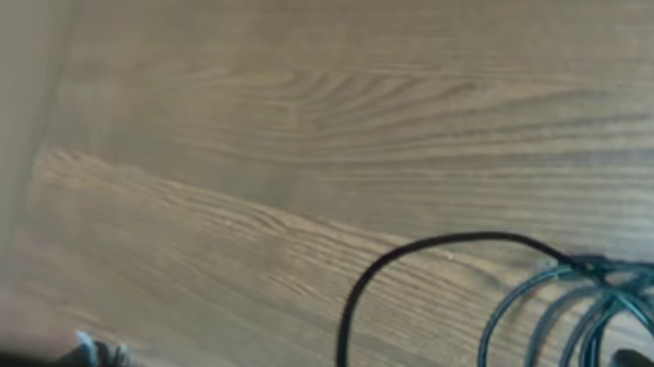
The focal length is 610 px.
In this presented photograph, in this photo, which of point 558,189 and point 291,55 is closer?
point 558,189

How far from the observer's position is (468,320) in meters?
0.39

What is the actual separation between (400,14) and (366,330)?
0.810ft

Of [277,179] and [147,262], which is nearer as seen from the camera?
[277,179]

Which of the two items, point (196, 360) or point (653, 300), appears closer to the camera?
point (653, 300)

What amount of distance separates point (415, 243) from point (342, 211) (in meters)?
0.07

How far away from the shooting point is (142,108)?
2.332 feet

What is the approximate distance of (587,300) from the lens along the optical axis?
34.5 cm

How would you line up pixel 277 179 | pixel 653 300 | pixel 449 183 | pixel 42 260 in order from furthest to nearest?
pixel 42 260, pixel 277 179, pixel 449 183, pixel 653 300

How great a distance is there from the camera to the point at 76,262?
0.73 meters

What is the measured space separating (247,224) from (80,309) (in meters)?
0.28

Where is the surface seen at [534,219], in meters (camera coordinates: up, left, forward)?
(-0.022, -0.130, 0.376)

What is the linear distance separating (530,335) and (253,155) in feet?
0.99

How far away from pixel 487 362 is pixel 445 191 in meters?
0.12

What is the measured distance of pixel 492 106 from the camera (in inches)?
16.19

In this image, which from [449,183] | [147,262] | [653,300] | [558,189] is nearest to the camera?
[653,300]

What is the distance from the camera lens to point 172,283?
60.7 centimetres

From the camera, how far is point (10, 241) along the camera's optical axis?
0.86 m

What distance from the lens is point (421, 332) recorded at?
1.360ft

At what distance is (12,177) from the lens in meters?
0.86

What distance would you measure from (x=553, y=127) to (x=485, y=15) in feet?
0.34

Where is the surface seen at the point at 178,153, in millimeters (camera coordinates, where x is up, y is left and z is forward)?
(32, 152, 646)

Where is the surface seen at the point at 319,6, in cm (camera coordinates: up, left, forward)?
(16.1, 0.6, 54.9)
